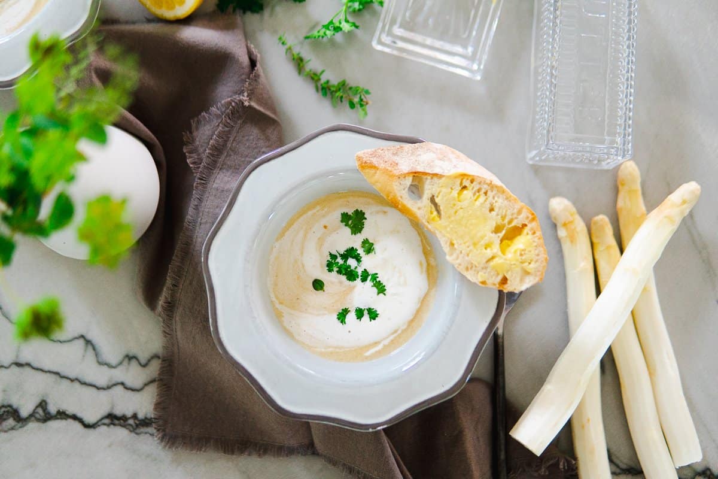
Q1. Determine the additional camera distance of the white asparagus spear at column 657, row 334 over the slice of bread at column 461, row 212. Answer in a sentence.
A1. Subtracting the depth of the slice of bread at column 461, row 212 from that of the white asparagus spear at column 657, row 334 gives 8.7 cm.

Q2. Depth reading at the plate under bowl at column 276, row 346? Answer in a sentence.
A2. Measured from the camera, the plate under bowl at column 276, row 346 is 58.1 cm away.

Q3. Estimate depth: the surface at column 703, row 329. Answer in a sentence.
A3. The surface at column 703, row 329 lies at roughly 67.8 cm from the camera.

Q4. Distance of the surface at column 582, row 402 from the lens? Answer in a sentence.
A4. In camera coordinates, the surface at column 582, row 402 has a depth of 64.4 cm.

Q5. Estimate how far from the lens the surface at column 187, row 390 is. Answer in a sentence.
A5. In camera coordinates, the surface at column 187, row 390 has a depth of 64.7 cm.

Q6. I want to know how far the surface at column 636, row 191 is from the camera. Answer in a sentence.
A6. The surface at column 636, row 191 lies at roughly 66.3 cm from the camera.

